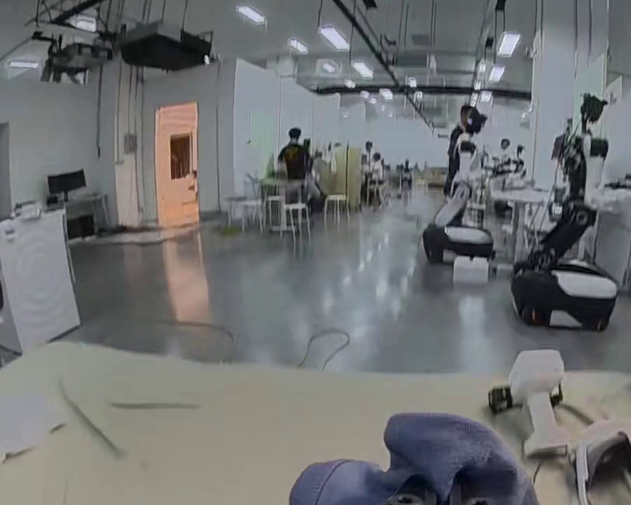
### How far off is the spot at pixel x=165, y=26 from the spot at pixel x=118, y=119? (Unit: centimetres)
Approx. 195 cm

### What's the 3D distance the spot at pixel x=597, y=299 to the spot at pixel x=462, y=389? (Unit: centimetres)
Approx. 178 cm

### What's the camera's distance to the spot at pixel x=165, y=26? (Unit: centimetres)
Approx. 583 cm

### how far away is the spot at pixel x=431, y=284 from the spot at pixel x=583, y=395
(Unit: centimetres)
Approx. 254 cm

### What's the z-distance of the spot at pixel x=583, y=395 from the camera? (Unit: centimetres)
Approx. 71 cm

